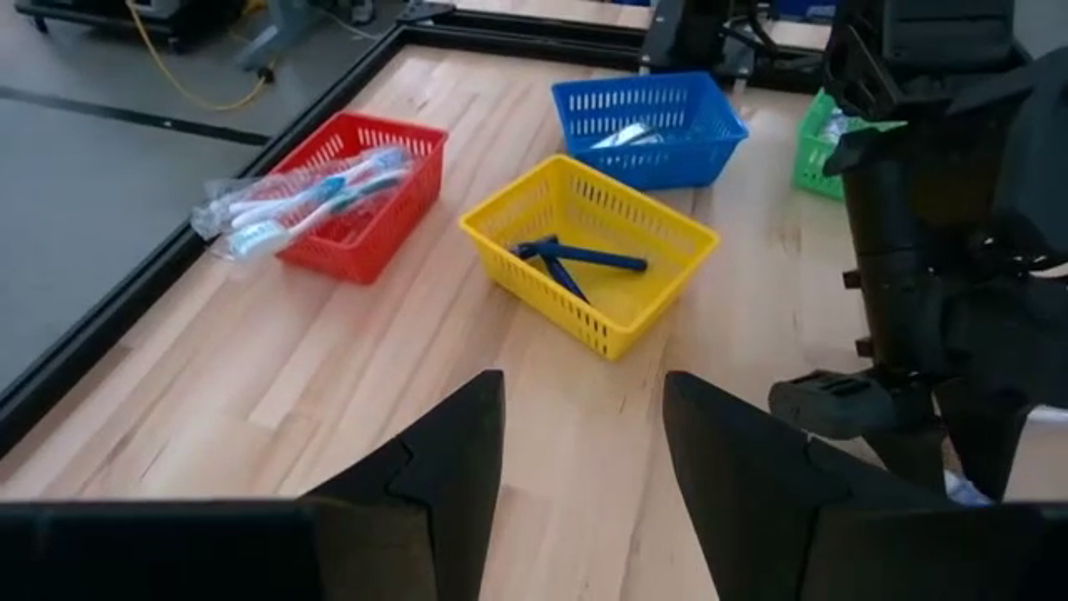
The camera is 313 millimeters above the table.
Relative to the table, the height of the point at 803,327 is 0 millimeters.
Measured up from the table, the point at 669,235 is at 39 millimeters.
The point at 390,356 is 0 millimeters above the table.
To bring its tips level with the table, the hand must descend 216 millimeters.
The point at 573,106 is 34 millimeters above the table.
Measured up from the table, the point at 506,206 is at 46 millimeters.
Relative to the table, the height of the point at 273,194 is 65 millimeters.
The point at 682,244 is 39 millimeters above the table.
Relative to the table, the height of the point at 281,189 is 65 millimeters.
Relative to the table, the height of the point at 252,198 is 70 millimeters.
